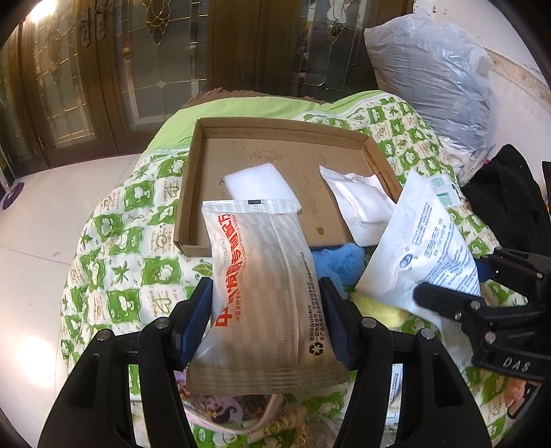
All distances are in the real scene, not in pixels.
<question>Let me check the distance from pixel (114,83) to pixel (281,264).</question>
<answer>1348mm</answer>
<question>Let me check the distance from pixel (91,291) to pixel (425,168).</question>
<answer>556mm</answer>
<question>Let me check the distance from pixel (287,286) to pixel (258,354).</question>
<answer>35mm</answer>
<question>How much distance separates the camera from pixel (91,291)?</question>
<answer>179mm</answer>
